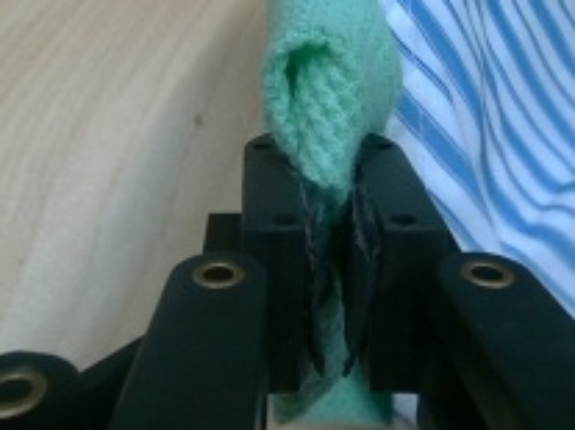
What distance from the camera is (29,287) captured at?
0.492ft

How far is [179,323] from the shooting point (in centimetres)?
6.6

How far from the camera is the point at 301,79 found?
0.10m

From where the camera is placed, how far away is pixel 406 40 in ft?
0.39

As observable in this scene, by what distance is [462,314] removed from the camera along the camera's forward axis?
0.218 ft

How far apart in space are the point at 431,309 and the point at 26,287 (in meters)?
0.11

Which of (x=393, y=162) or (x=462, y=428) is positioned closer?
(x=462, y=428)

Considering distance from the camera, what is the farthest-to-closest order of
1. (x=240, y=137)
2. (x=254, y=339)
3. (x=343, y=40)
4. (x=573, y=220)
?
(x=240, y=137)
(x=573, y=220)
(x=343, y=40)
(x=254, y=339)

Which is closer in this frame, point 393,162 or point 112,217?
point 393,162

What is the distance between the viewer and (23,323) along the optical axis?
146 millimetres

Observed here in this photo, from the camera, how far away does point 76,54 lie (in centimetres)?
18.2

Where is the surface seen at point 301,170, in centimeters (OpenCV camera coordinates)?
(0.2, -0.7, 9.7)

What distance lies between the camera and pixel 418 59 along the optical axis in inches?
4.73

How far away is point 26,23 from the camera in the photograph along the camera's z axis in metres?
0.18

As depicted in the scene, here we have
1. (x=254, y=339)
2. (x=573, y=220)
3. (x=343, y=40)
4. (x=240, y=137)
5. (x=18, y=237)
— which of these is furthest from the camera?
(x=240, y=137)

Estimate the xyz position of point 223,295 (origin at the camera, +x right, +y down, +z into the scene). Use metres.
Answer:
(-0.008, 0.009, 0.071)

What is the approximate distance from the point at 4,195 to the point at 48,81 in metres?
0.04

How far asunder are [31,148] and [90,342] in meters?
0.06

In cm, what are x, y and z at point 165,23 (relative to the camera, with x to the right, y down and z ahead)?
(-4.0, -6.2, 19.1)

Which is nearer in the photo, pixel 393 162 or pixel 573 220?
pixel 393 162

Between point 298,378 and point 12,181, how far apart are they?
4.43 inches

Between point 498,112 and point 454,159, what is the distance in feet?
0.08

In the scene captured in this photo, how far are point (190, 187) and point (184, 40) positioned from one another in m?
0.05
